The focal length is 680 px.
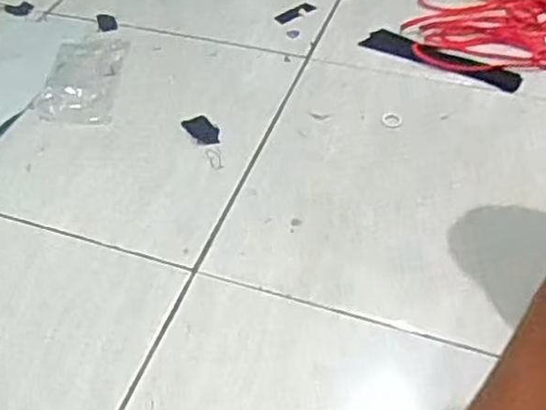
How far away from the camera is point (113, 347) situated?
573mm

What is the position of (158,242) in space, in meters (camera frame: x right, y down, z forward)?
(-0.113, 0.037, 0.658)

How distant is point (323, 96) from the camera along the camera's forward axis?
2.746 feet

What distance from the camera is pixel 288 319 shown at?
1.979 ft

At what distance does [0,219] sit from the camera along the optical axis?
2.171 ft

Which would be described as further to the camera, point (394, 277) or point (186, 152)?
point (186, 152)

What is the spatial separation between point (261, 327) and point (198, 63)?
0.42m

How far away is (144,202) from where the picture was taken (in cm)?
69.8

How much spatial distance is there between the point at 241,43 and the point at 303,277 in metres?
0.42

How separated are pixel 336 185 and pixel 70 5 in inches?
20.89

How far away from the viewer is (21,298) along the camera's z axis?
601 millimetres

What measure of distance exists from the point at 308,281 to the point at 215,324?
9.8cm

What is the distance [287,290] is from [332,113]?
0.893 ft

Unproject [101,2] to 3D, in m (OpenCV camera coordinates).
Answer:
(-0.250, -0.295, 0.972)

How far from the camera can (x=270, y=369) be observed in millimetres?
564

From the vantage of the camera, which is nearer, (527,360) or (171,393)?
(527,360)

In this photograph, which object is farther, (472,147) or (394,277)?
(472,147)

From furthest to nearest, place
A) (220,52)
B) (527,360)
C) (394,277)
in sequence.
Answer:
(220,52), (394,277), (527,360)

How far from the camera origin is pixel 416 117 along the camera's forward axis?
821mm

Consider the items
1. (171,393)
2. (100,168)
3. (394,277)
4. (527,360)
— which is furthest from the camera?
(100,168)

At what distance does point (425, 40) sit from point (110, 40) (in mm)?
419

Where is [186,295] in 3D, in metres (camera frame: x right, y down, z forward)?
(-0.080, 0.083, 0.613)

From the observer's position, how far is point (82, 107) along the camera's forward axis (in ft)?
2.61
